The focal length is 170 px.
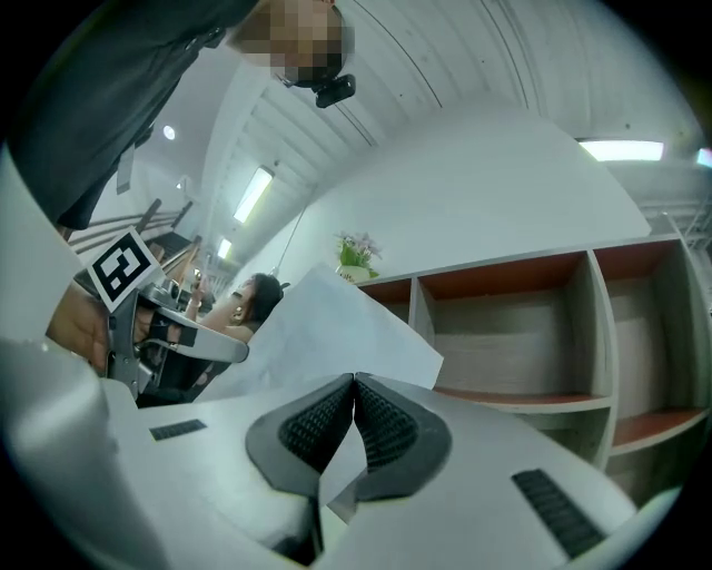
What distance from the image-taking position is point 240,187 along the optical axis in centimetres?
198.3

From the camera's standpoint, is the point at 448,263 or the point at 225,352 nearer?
the point at 225,352

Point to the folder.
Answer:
(335, 465)

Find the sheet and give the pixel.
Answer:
(322,334)

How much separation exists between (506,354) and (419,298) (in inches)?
8.43

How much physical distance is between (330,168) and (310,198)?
1.416 feet

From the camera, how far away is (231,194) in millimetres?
2093

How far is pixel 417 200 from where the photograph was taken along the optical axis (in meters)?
0.60

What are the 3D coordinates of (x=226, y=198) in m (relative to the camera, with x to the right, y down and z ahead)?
(-2.152, -1.491, 2.177)

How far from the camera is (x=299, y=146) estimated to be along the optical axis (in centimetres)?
145.5

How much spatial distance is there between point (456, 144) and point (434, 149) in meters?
0.12

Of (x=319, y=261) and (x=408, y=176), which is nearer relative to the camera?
(x=408, y=176)

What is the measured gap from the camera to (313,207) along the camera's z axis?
1.53 meters

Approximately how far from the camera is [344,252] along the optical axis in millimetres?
499

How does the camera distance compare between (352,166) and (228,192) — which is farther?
(228,192)

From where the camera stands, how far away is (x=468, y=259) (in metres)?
0.38

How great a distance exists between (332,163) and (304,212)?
0.66m

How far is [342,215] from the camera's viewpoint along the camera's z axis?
98.5 centimetres

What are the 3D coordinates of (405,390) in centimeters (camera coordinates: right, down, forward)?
(2.9, 6.0, 8.9)
